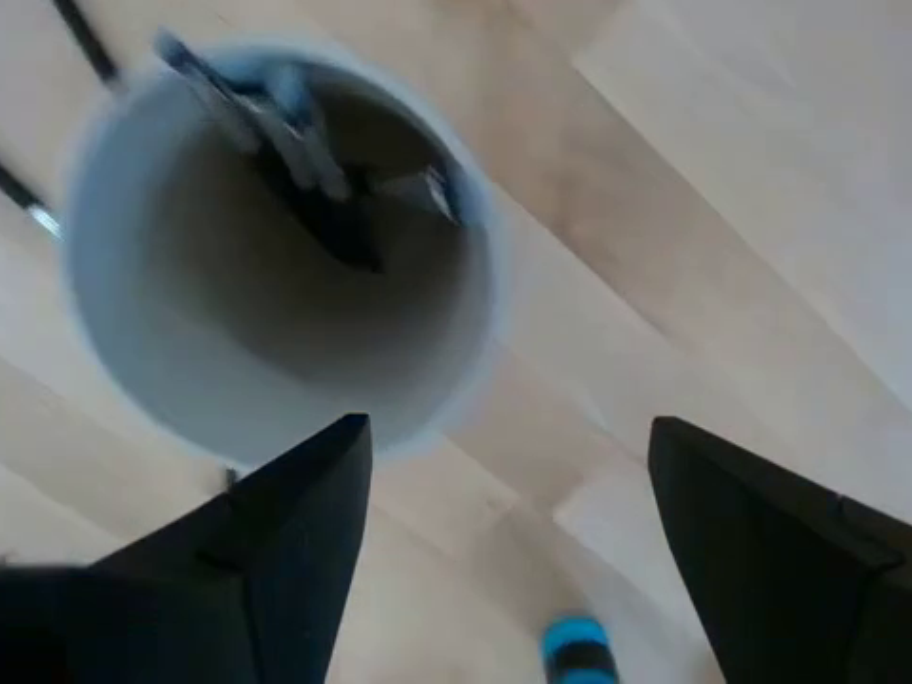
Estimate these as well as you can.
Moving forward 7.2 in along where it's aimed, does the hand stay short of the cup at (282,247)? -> Nope.
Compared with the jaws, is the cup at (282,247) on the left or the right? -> Left.
